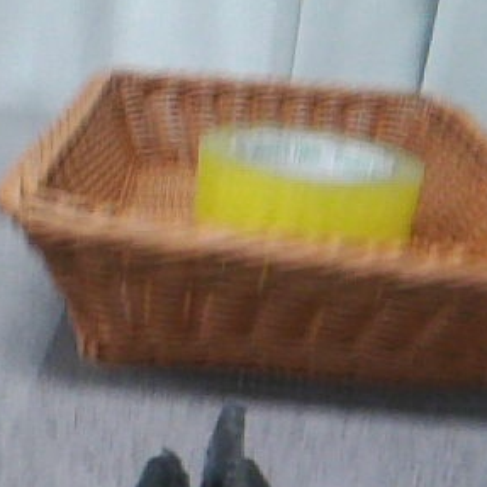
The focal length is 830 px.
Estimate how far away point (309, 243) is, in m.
0.28
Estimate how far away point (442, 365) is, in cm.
32.7
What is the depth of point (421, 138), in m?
0.56
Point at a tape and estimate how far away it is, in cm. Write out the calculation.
Pixel: (323, 187)
Opposite edges: (198, 171), (417, 197)
Apparent size = √((417 − 198)² + (197 − 171)²) = 221 px
Real size ≈ 10.3 cm
Distance from the camera = focal length × real size ÷ apparent size = 830 × 10.3 ÷ 221 = 38.7 cm
